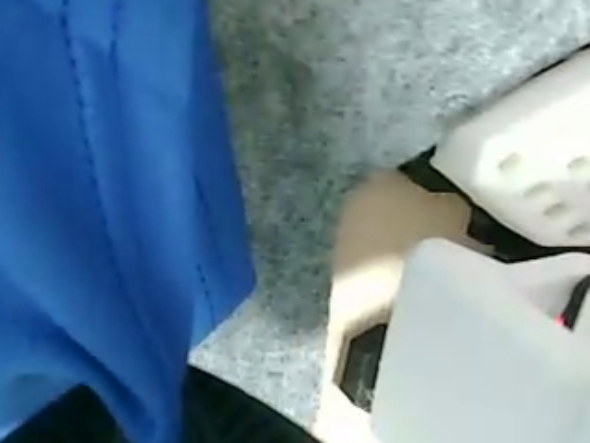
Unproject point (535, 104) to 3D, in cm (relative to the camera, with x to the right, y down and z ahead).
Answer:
(4.6, -2.2, 16.6)

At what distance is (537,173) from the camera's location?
0.546ft

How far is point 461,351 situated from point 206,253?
0.154 feet

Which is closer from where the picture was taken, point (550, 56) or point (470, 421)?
point (470, 421)

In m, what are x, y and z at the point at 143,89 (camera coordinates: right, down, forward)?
(-0.024, -0.021, 0.131)

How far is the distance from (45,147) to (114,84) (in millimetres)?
15

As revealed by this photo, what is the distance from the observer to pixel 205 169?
14.2 cm

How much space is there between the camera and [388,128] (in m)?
0.167

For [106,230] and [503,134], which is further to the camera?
[503,134]

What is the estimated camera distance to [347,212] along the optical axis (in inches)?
6.96

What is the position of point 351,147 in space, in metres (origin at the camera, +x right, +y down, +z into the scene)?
(0.011, -0.015, 0.166)

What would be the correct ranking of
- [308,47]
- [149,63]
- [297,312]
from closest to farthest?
[149,63] → [308,47] → [297,312]

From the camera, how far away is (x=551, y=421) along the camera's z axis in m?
0.127

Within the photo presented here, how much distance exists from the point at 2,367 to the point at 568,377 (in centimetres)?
8.8

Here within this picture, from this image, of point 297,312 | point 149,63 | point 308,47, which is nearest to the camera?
point 149,63

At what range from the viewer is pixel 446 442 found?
0.489 feet

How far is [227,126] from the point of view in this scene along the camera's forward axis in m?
0.154

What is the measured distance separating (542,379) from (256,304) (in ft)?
0.203

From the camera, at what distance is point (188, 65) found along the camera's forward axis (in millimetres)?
132

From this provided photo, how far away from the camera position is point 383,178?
0.577ft

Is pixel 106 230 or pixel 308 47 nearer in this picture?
pixel 106 230

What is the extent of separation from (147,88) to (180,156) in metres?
0.012

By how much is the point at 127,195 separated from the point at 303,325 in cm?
5.9
